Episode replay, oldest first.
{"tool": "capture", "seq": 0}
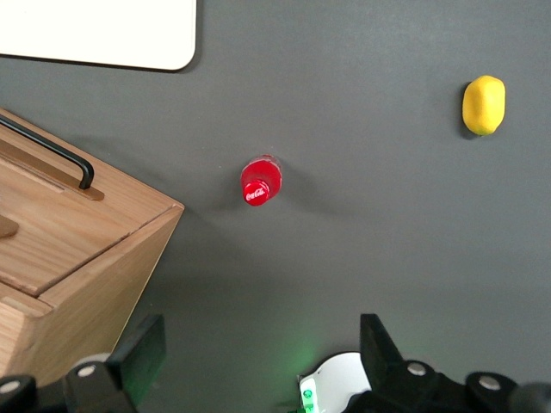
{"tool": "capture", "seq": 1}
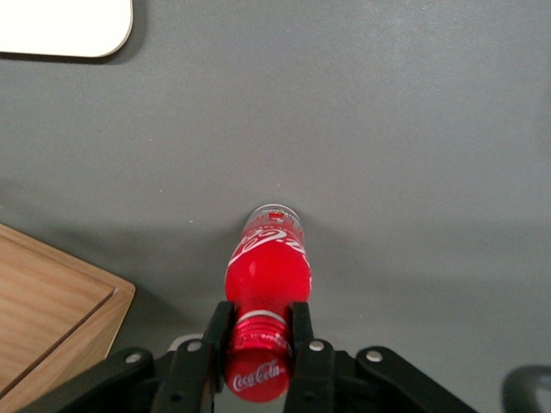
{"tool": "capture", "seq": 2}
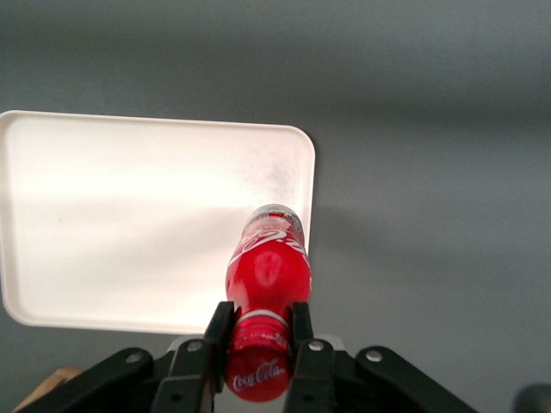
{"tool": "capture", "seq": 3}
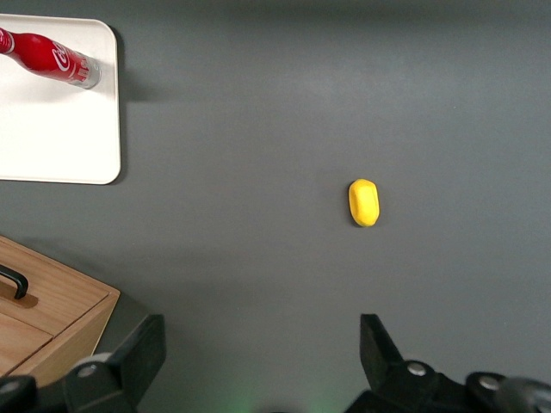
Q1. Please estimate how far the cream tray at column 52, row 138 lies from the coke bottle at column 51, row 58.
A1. ~17.5 centimetres.

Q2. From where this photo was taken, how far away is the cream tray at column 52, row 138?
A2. ~56.8 centimetres.

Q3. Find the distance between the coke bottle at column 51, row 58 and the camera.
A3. ~43.9 centimetres.

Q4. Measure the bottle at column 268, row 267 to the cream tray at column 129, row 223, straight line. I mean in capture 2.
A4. ~29.9 centimetres.

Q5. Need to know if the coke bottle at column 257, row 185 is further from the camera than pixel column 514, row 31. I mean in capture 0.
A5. No.

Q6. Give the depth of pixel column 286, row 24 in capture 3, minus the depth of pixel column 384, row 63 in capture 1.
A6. 26.5 centimetres.

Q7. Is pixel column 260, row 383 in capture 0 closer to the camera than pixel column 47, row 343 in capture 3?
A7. No.

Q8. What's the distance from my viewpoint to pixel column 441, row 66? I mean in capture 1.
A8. ~27.7 centimetres.

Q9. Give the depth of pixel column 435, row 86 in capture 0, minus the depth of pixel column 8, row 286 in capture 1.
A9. 25.5 centimetres.

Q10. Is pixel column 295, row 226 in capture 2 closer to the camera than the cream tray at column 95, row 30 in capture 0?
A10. Yes.

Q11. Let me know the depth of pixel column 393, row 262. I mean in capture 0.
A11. ~56.3 centimetres.

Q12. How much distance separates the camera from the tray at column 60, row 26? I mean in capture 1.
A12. ~26.4 centimetres.

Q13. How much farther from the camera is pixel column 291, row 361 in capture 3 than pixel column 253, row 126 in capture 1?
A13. 36.4 centimetres.

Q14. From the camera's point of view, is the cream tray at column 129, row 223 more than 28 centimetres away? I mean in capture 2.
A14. Yes.

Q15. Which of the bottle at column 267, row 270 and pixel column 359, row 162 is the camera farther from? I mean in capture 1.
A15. Pixel column 359, row 162.

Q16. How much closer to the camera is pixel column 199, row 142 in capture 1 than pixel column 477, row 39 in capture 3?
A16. 26.2 centimetres.

